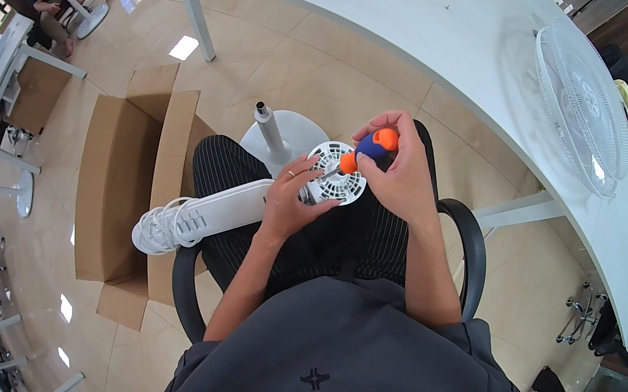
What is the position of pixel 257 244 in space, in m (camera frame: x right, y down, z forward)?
(-0.089, 0.077, 0.390)

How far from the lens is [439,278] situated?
0.29 m

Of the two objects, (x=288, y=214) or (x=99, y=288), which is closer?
(x=288, y=214)

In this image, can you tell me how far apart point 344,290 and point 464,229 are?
276mm

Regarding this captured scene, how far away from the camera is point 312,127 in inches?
42.53

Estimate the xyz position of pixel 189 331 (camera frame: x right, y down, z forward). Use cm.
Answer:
(-25.1, 27.0, 41.0)

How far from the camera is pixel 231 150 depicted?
0.55m

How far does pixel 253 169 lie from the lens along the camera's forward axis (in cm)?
54.9

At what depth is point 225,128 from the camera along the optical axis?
3.475ft

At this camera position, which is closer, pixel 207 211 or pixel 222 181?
pixel 207 211

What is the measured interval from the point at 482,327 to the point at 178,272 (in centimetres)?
54.3

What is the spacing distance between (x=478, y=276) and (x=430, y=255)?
0.853 feet

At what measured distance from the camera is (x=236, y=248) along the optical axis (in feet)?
1.51

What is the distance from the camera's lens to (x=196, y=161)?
0.53 m

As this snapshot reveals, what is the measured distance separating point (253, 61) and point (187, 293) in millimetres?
1197

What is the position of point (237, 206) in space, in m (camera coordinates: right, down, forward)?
(-0.136, 0.018, 0.435)

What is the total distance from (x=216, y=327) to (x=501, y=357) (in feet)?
5.81

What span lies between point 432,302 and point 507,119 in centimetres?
36.0

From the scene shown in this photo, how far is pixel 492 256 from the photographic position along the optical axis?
3.753 ft

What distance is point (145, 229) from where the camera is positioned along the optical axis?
41.9cm

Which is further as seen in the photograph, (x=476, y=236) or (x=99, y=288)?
(x=99, y=288)
